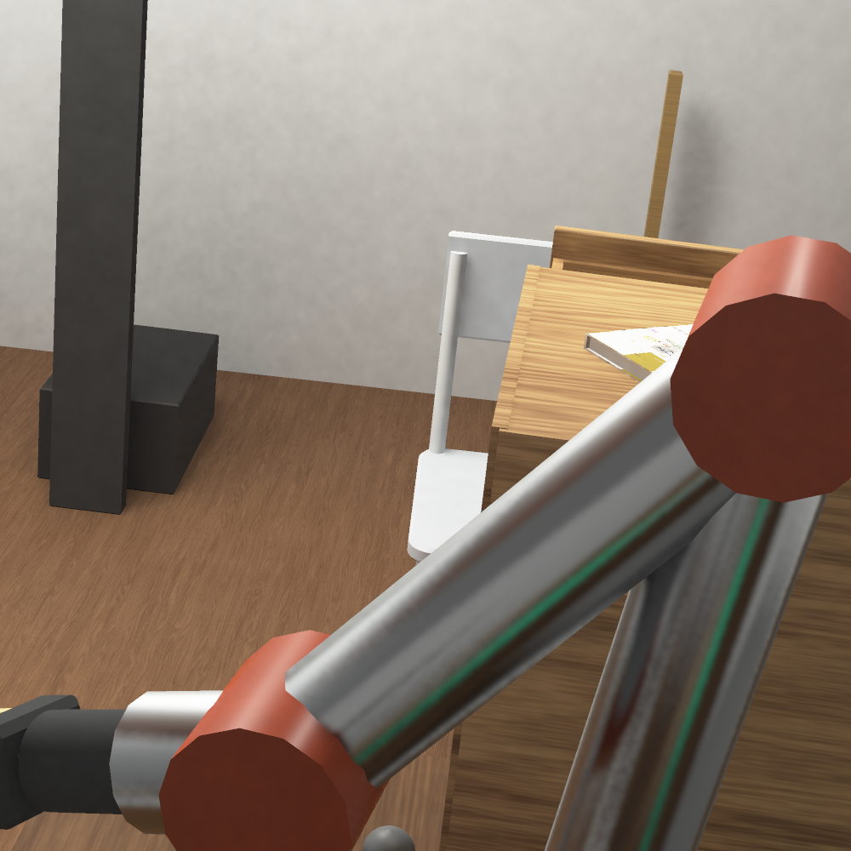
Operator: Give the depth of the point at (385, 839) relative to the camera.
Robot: 4.7 feet.
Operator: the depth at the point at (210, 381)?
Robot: 14.0 feet.
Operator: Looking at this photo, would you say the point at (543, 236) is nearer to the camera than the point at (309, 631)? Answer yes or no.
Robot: No.
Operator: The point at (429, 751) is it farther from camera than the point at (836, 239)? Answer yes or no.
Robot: No.
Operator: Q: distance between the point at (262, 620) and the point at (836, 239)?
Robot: 6.2 feet.
